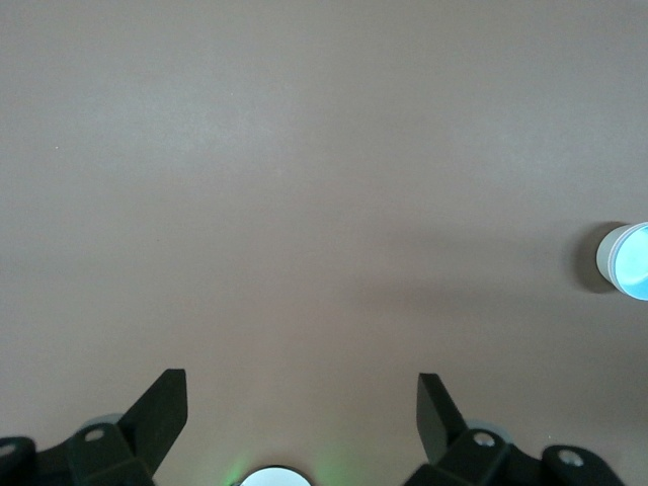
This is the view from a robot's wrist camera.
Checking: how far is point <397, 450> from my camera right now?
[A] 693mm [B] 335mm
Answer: A
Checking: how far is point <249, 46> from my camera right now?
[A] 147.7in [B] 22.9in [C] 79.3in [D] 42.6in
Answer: B
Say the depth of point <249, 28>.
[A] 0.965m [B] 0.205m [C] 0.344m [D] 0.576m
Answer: D
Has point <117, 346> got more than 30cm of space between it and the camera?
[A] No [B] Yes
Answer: B
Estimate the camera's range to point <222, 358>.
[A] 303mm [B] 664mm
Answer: B
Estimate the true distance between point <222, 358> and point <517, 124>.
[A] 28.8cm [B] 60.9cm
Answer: B
